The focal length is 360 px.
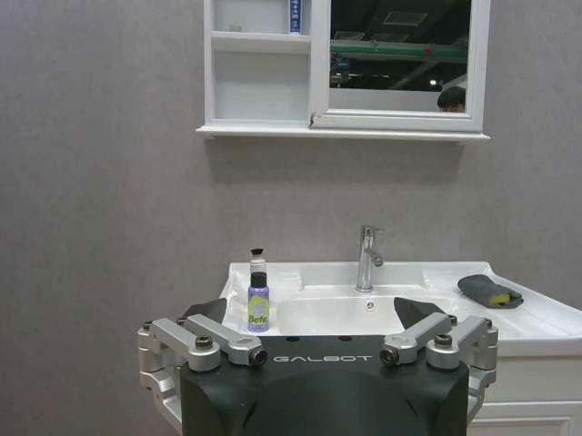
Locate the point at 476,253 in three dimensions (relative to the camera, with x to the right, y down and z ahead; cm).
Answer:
(58.9, 10.0, 114.0)

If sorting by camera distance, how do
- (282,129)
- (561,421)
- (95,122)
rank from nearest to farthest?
(561,421), (282,129), (95,122)

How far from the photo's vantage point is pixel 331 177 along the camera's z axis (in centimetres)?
107.6

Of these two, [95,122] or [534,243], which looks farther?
[534,243]

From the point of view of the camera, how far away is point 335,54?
955mm

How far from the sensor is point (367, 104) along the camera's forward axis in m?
0.989

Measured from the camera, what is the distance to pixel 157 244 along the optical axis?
1.060 meters

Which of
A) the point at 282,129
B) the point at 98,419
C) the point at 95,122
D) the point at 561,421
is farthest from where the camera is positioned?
the point at 98,419

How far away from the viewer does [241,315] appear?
81.0cm

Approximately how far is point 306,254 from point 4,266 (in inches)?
35.11

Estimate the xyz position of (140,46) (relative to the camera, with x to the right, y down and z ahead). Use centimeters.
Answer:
(-42.9, -49.9, 100.3)

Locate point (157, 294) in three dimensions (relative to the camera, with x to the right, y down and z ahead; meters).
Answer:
(-0.406, 0.217, 1.076)

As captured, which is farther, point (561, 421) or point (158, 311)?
point (158, 311)

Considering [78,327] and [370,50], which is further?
[78,327]

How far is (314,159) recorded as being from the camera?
1.066 metres

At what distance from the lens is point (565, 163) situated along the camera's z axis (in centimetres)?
112.8

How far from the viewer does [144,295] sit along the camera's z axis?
42.27 inches

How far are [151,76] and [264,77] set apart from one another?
1.054 feet

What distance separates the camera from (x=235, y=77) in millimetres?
1024

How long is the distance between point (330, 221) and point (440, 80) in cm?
50.4

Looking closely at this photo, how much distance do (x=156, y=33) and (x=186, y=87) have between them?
0.170m

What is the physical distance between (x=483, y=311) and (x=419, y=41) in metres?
0.739

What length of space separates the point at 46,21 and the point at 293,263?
38.14 inches
